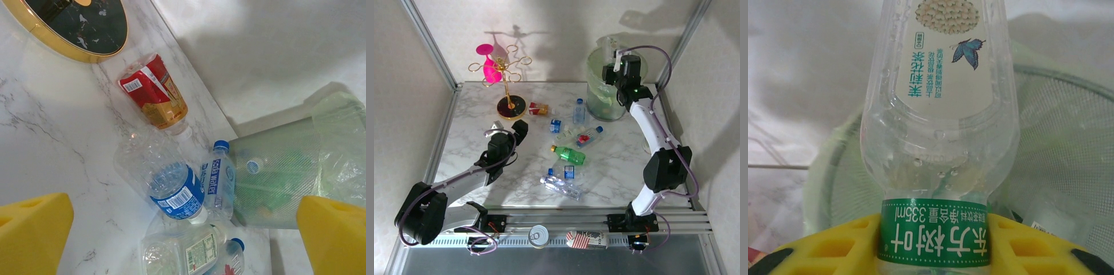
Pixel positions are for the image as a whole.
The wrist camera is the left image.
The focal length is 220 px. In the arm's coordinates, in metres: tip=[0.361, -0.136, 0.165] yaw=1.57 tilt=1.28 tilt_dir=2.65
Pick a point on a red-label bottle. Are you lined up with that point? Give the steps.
Red-label bottle: pixel (154, 97)
Where the gripper would land, going straight down: (15, 224)
Gap right in the picture ≈ 0.091 m
Gap up in the picture ≈ 0.161 m
Picture right, in the arm's axes = (cos(yaw), sin(yaw)) = (cos(1.57), sin(1.57)) = (0.001, 1.000)
Picture up, in the arm's axes = (-sin(yaw), cos(yaw)) = (-1.000, 0.001)
Move = gap right × picture right + gap up × picture up = 0.091 × (0.001, 1.000) + 0.161 × (-1.000, 0.001) = (-0.161, 0.091) m
Target = tip + move = (0.361, -0.136) + (-0.161, 0.091) = (0.200, -0.045) m
Distance to move = √((-0.161)² + 0.091²) = 0.185 m
Lined up (within 0.02 m)? 0.185 ≥ 0.02, so no
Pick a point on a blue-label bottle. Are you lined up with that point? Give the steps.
Blue-label bottle: pixel (166, 183)
Where the gripper would land, going straight down: (15, 224)
Gap right in the picture ≈ 0.139 m
Gap up in the picture ≈ 0.062 m
Picture right, in the arm's axes = (cos(yaw), sin(yaw)) = (cos(1.57), sin(1.57)) = (0.001, 1.000)
Picture up, in the arm's axes = (-sin(yaw), cos(yaw)) = (-1.000, 0.001)
Move = gap right × picture right + gap up × picture up = 0.139 × (0.001, 1.000) + 0.062 × (-1.000, 0.001) = (-0.062, 0.139) m
Target = tip + move = (0.361, -0.136) + (-0.062, 0.139) = (0.299, 0.003) m
Distance to move = √((-0.062)² + 0.139²) = 0.152 m
Lined up (within 0.02 m)? 0.152 ≥ 0.02, so no
